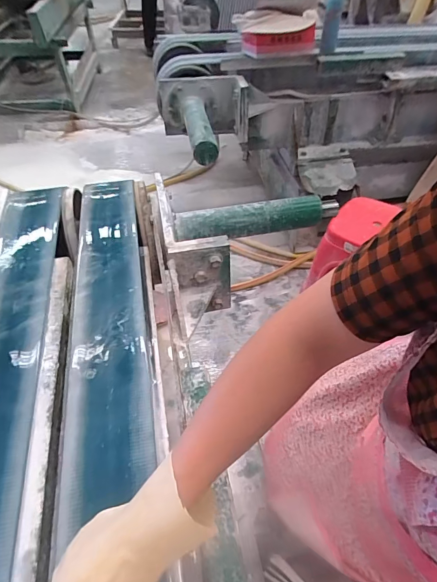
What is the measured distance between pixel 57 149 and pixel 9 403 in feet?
7.917

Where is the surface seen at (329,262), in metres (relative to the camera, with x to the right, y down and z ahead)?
(0.397, -0.100, 1.305)

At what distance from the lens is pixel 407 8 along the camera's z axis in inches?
85.87

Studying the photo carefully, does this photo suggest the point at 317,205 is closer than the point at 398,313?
No

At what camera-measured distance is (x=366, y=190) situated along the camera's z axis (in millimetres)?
2095

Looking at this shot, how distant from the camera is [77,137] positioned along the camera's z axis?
2628 mm

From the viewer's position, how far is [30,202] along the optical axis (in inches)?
38.89

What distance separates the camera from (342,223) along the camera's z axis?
4.188 feet

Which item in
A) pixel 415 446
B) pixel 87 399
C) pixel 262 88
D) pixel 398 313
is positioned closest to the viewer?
pixel 398 313

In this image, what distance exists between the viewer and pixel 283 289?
1729 mm

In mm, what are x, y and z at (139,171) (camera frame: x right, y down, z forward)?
(-529, -809, 2567)

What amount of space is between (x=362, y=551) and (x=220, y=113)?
5.363 feet

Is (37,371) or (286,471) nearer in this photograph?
(37,371)

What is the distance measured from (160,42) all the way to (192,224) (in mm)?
1205

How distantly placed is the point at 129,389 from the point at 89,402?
54mm

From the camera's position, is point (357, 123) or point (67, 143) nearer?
point (357, 123)

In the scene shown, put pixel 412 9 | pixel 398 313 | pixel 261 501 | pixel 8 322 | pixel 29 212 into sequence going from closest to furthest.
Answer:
pixel 398 313 → pixel 8 322 → pixel 261 501 → pixel 29 212 → pixel 412 9

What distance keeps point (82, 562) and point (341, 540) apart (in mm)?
396

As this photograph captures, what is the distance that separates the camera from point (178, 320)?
0.798 meters

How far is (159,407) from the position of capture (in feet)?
1.697

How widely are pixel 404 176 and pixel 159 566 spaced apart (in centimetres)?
223.2

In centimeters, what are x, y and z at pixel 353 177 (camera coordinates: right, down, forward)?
(62.7, -52.3, 169.0)

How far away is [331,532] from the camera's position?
0.527m
